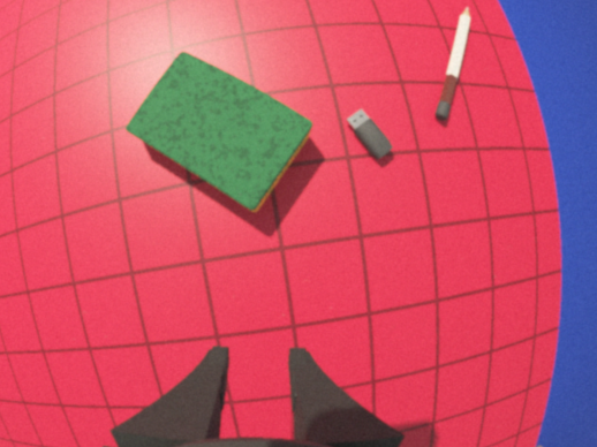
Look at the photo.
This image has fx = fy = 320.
[request] Move the jaws to point at the plug: how far each way?
[reply] The offset is 7.2 cm to the right and 8.4 cm up.
[request] how far should the hand go to the side and up or down to be in front of the sponge
[reply] 2.5 cm to the left and 8.3 cm up to line up with the sponge.
[request] how far left or right do the fingers have to go to be in line with the pencil
[reply] Best guess: 14.8 cm to the right.
[request] quick one: wrist camera frame, up or down for the fingers to point at pixel (314, 119)
[reply] Shift up.
